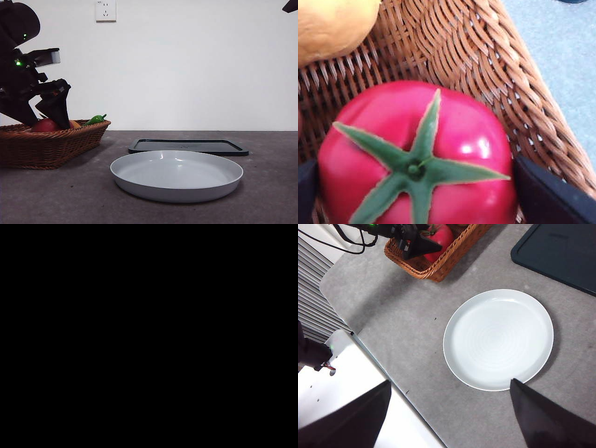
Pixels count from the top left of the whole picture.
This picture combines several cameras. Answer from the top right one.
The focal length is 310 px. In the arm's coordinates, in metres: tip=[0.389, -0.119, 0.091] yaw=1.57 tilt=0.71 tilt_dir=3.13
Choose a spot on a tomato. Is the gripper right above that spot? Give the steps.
Tomato: at (419, 166)
Spot straight below the gripper: (420, 166)
Gap right in the image ≈ -0.001 m
Gap up in the image ≈ -0.002 m
Image right, in the arm's axes = (cos(yaw), sin(yaw)) = (cos(1.57), sin(1.57)) = (0.001, 1.000)
Image up, in the arm's axes = (-sin(yaw), cos(yaw)) = (-1.000, 0.001)
Move = gap right · image right + gap up · image up = -0.001 · (0.001, 1.000) + (-0.002) · (-1.000, 0.001) = (0.002, -0.001) m
New position = tip + move = (0.389, -0.119) + (0.002, -0.001) = (0.391, -0.120) m
Distance to move = √(0.002² + (-0.001)²) = 0.002 m
Lined up (within 0.02 m)? 0.002 < 0.02, so yes
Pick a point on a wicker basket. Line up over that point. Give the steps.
Wicker basket: at (467, 28)
Spot straight below the gripper: (420, 166)
Gap right in the image ≈ 0.024 m
Gap up in the image ≈ 0.067 m
Image right, in the arm's axes = (cos(yaw), sin(yaw)) = (cos(1.57), sin(1.57)) = (0.001, 1.000)
Image up, in the arm's axes = (-sin(yaw), cos(yaw)) = (-1.000, 0.001)
Move = gap right · image right + gap up · image up = 0.024 · (0.001, 1.000) + 0.067 · (-1.000, 0.001) = (-0.067, 0.024) m
New position = tip + move = (0.389, -0.119) + (-0.067, 0.024) = (0.322, -0.095) m
Distance to move = √((-0.067)² + 0.024²) = 0.071 m
Lined up before moving (within 0.02 m)? 0.071 ≥ 0.02, so no
